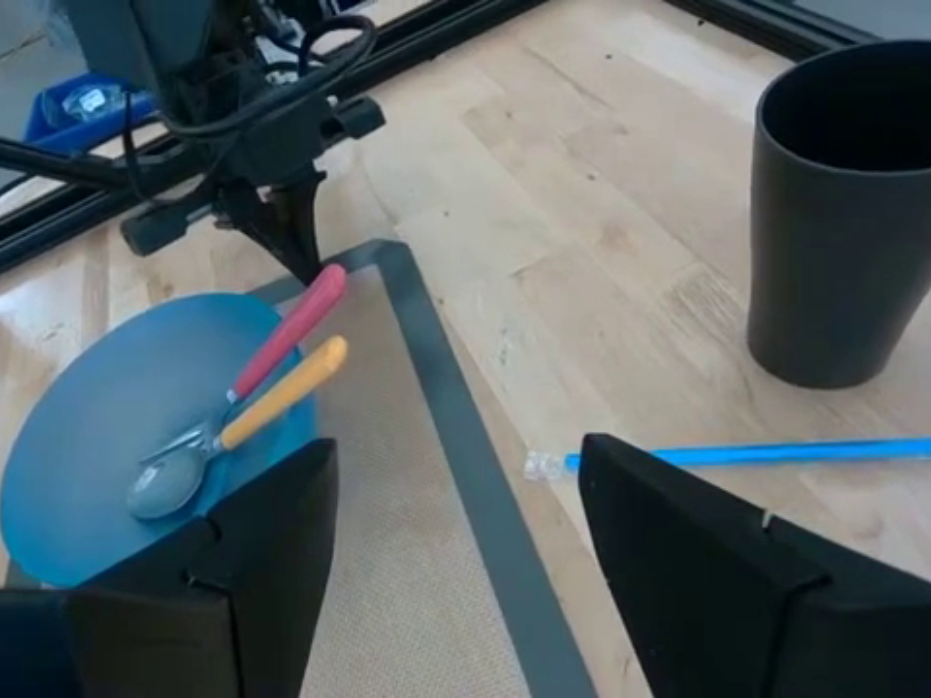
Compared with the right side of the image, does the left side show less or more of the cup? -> less
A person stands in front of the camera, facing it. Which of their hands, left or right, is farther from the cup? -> right
